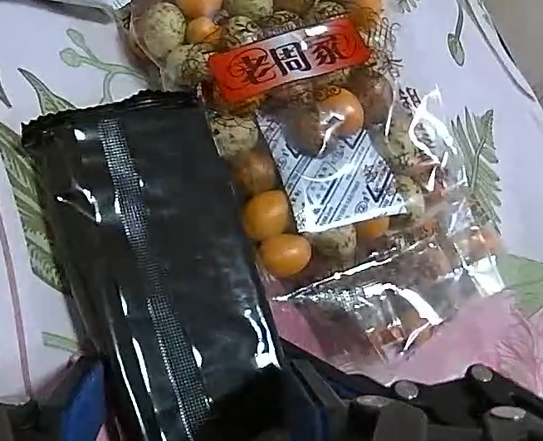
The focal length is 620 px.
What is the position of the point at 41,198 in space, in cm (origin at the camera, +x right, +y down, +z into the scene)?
(-6.6, -0.7, 17.2)

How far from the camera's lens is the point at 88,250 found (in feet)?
0.500

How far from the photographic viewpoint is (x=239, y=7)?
220 millimetres

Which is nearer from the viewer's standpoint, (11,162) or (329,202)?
(11,162)

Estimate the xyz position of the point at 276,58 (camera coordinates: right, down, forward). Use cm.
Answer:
(0.2, -5.6, 21.0)

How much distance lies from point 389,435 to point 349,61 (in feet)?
0.507

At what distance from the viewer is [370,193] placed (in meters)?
0.209

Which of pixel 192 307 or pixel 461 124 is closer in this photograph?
pixel 192 307

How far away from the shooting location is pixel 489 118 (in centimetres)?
38.6

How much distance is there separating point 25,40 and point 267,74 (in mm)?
83

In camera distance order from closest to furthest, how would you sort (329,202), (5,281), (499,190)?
(5,281)
(329,202)
(499,190)

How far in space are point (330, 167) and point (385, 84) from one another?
1.72 inches

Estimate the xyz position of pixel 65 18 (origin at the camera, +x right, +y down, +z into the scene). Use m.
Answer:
(-0.073, -0.073, 0.206)

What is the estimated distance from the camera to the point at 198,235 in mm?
165

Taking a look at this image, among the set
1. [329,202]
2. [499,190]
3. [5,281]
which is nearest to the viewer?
[5,281]

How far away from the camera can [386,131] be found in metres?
0.218

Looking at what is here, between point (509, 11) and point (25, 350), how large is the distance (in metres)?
1.702

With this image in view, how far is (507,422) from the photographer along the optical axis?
0.095m

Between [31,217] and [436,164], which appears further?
[436,164]

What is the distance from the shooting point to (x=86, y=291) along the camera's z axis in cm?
15.1

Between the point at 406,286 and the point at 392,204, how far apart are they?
2.9 centimetres

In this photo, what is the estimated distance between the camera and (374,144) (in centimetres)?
21.5

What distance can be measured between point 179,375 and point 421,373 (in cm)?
12.4
